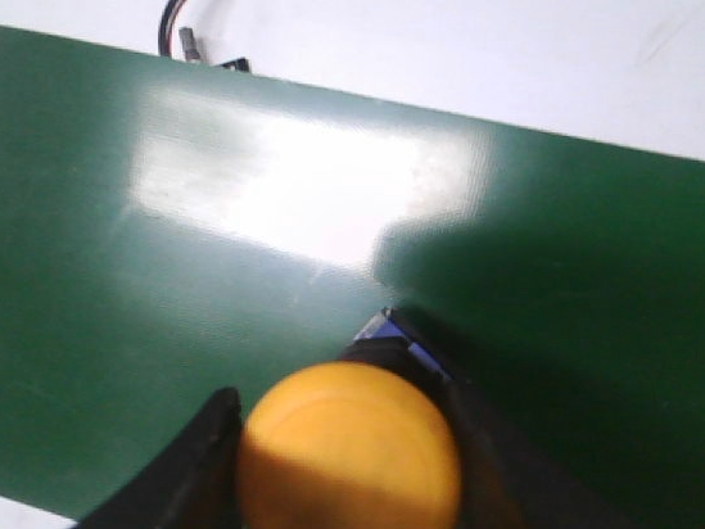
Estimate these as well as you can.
> Find which of the surface at 411,262 and the surface at 417,380 lies farther from the camera.
a: the surface at 411,262
b: the surface at 417,380
a
> What depth would a depth sensor at the camera report for the surface at 555,334?
a: 17.9 cm
b: 4.8 cm
c: 11.5 cm
d: 7.4 cm
a
> how far is it the surface at 555,334 to the surface at 507,361
a: 3.0 cm
b: 1.5 cm
b
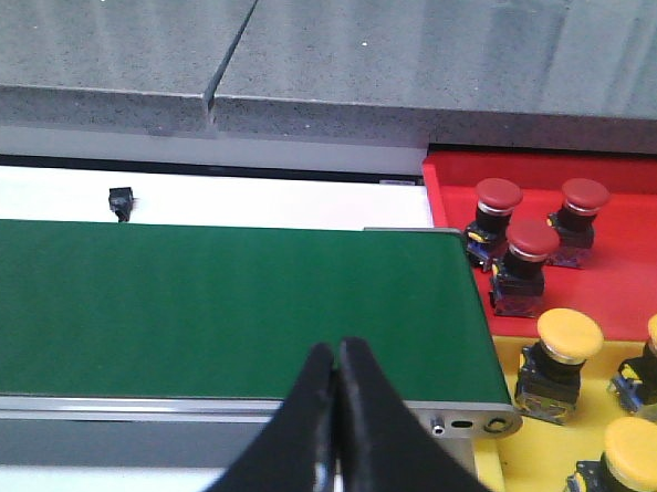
> What depth would a depth sensor at the camera report for the surface at 624,164?
a: 255.3 cm
b: 26.4 cm
c: 119.8 cm
d: 56.2 cm
d
> how far is it the surface at 415,161 to the surface at 619,294
a: 23.4 cm
b: 35.2 cm
a
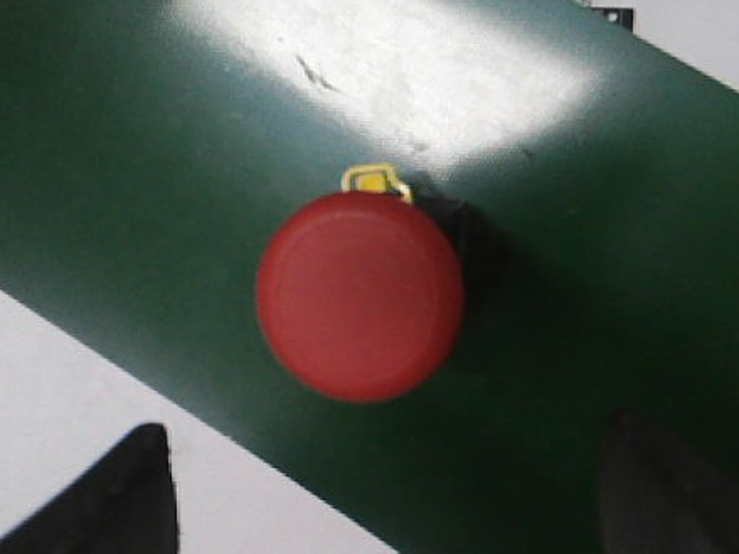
> What depth would a depth sensor at the camera report for the surface at 292,303?
a: 29.0 cm
b: 14.3 cm
b
> how far is it the surface at 384,105 to the surface at 292,303
a: 18.4 cm
b: 13.0 cm
c: 6.5 cm
d: 9.2 cm
d
